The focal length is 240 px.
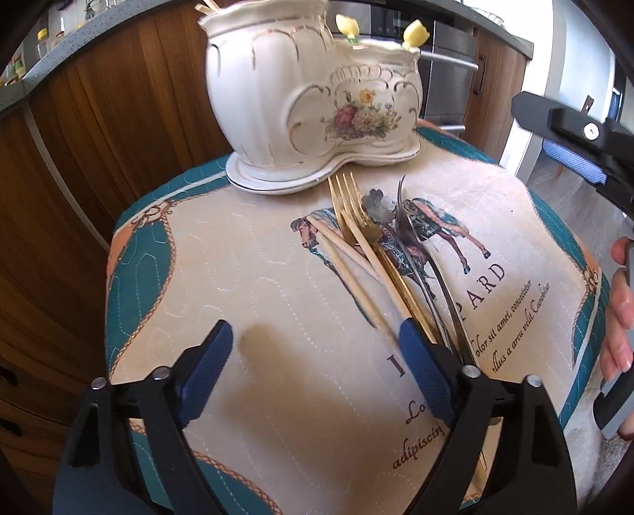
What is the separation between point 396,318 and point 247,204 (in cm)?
13.9

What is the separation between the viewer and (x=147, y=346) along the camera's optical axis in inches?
4.67

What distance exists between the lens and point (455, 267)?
143 mm

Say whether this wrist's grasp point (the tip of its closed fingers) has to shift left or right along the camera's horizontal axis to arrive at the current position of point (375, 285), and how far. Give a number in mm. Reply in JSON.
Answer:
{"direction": "right", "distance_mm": 36}

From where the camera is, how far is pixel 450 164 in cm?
21.6

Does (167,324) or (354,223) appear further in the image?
(354,223)

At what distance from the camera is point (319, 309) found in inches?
5.26

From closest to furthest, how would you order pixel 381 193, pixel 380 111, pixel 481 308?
1. pixel 481 308
2. pixel 380 111
3. pixel 381 193

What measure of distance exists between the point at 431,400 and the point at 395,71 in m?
0.195

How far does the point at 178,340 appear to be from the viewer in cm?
12.3

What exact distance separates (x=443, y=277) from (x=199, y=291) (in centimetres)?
15.5

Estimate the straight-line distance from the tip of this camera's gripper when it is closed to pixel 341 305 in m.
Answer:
0.019

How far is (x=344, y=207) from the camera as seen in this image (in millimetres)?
175

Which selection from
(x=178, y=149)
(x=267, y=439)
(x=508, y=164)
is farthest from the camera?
(x=508, y=164)

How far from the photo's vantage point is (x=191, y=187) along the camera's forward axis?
0.207 metres

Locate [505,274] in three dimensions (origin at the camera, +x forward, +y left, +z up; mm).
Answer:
(135, -137, -11)

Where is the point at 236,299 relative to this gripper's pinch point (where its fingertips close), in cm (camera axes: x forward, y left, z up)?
(0.9, 4.6, 1.1)

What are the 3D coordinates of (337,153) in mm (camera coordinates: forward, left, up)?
(187, -19, 87)

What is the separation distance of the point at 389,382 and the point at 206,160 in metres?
0.468

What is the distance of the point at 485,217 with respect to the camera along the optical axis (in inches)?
6.63

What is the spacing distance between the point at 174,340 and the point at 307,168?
14.8 centimetres

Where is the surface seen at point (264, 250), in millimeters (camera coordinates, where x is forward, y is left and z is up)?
(161, 33, 7)

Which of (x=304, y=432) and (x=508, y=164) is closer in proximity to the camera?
(x=304, y=432)

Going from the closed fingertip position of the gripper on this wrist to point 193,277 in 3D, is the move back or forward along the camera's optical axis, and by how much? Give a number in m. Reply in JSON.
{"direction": "forward", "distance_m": 0.019}

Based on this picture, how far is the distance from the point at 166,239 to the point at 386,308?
168mm

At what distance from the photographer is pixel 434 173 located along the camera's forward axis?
206 millimetres

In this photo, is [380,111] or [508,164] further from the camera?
[508,164]
